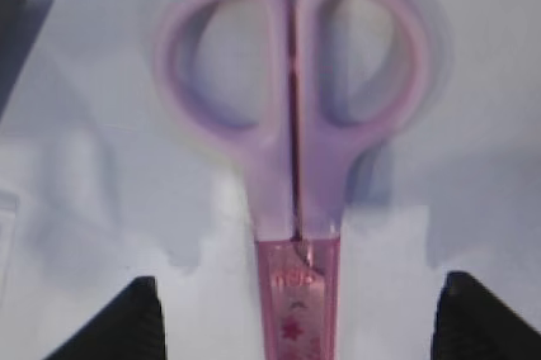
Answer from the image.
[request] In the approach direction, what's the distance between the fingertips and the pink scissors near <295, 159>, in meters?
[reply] Around 0.018 meters forward.
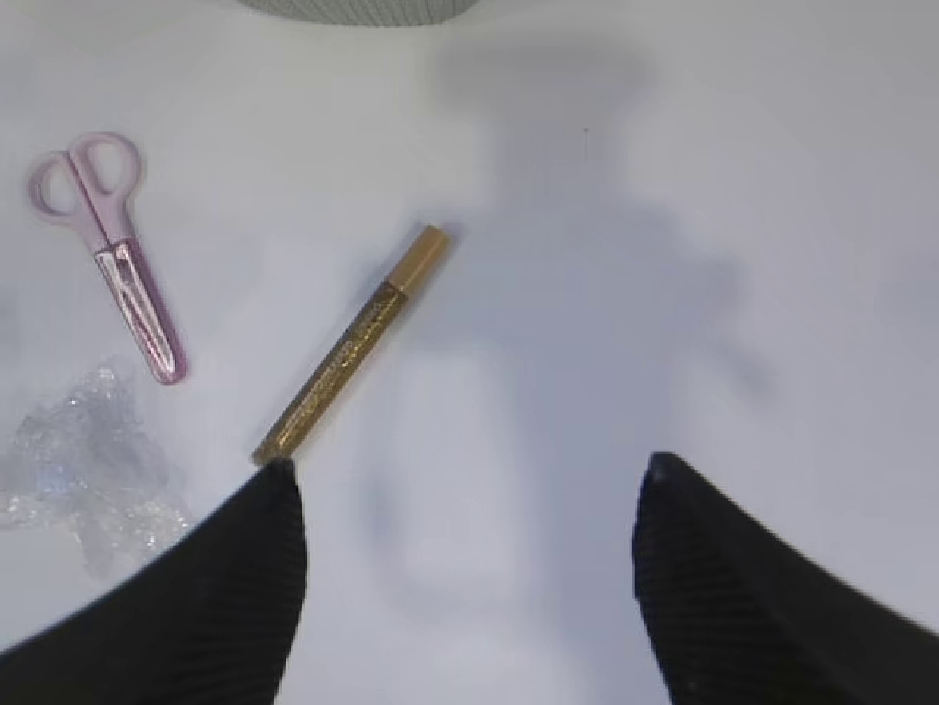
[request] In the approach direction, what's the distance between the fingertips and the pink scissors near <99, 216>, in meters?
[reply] Around 0.227 meters forward.
